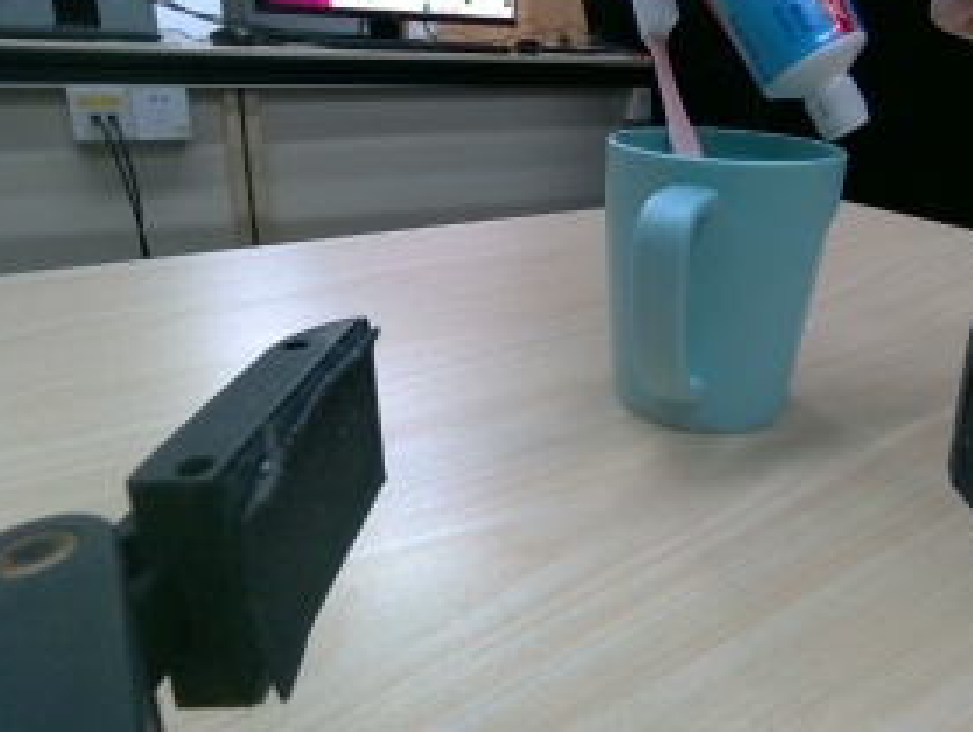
### Is the mug near <719, 215> over 1 inch wide?
yes

### To be placed on the mug near <719, 215>, does the toothbrush near <656, 5> have to go down or up in the frame?
down

### The toothbrush near <656, 5> stays put; if you carried the cap near <834, 106> there, would you move it right or left across the image?
left

